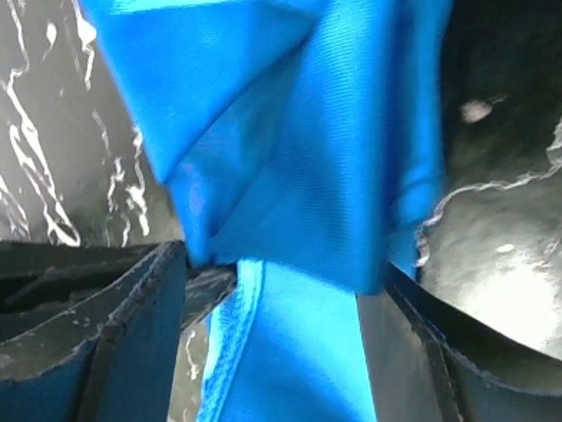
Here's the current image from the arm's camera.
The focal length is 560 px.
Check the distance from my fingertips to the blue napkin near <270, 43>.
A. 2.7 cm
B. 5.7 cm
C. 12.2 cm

B.

